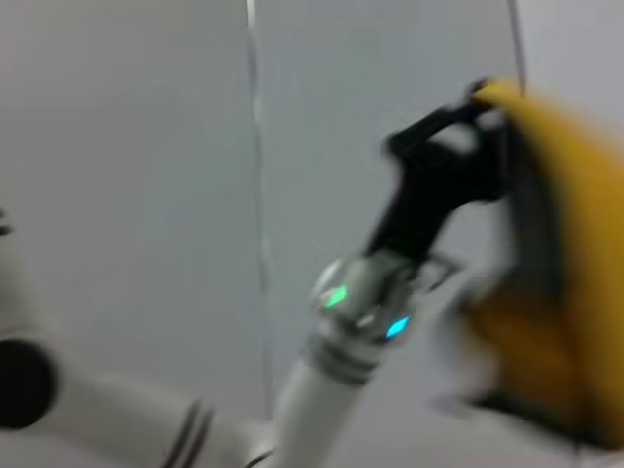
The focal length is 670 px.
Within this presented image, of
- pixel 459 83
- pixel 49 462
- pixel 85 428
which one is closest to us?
pixel 85 428

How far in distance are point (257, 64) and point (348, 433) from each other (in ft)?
1.65

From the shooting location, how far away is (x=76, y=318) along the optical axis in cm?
81.9

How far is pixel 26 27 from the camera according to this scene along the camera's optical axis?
0.88 meters

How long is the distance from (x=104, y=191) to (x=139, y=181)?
0.144 feet

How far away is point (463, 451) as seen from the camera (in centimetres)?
87.8

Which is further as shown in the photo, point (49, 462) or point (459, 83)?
point (459, 83)

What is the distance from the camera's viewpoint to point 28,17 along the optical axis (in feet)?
2.90

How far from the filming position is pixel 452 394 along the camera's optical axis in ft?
2.92

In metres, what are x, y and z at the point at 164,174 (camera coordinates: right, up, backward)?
(-0.190, 0.077, -0.876)

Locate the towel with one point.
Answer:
[577, 289]

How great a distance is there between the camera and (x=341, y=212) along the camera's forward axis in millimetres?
909

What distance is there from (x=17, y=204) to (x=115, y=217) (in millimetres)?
115

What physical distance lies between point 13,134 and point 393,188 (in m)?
0.49

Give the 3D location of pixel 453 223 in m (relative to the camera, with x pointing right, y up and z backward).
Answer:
(0.195, 0.014, -0.932)

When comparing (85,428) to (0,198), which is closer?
(85,428)

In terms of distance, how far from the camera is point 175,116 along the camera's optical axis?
2.931 feet

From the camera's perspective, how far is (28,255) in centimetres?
82.3
